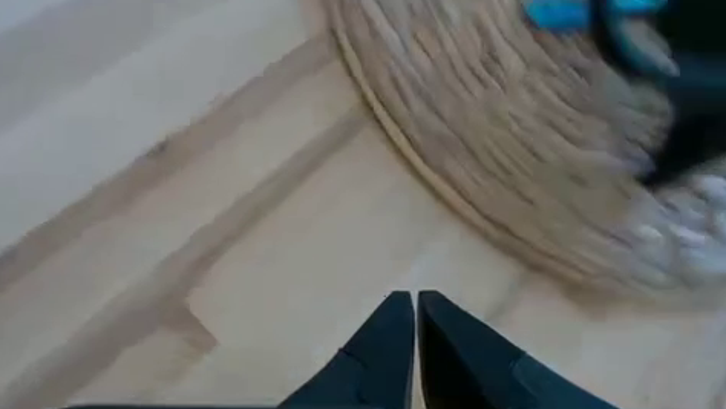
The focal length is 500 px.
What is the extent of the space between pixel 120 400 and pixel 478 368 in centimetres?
17.4

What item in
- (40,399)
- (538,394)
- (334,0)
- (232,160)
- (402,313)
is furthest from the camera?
(334,0)

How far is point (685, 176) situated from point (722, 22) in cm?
10.8

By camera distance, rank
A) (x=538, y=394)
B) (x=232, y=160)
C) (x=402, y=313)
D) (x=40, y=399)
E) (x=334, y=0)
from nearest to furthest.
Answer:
(x=538, y=394) < (x=402, y=313) < (x=40, y=399) < (x=232, y=160) < (x=334, y=0)

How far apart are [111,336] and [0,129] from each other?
0.343 feet

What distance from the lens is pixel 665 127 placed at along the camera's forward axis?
0.279 m

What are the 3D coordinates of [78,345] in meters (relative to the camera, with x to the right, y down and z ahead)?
(-0.113, 0.056, 0.194)

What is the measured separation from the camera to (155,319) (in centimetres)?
20.5

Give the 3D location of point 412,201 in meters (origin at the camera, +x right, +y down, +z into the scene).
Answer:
(0.025, -0.001, 0.248)

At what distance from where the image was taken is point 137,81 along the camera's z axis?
242 millimetres

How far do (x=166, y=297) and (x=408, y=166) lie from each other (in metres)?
0.130

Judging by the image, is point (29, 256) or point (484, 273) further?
point (484, 273)

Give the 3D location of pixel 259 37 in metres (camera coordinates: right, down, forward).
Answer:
(-0.054, -0.088, 0.267)

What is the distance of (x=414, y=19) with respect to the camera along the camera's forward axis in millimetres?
290

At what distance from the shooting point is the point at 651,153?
0.929 feet

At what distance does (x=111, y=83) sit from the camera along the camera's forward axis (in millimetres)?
238

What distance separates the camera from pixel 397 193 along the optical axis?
0.247 m

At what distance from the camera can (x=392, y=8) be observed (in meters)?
0.294

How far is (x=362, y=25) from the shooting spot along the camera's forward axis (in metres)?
0.285

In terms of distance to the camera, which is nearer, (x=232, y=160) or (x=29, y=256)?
(x=29, y=256)

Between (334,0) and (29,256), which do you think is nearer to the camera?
(29,256)

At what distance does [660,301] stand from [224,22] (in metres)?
0.277

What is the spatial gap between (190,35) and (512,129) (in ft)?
0.577
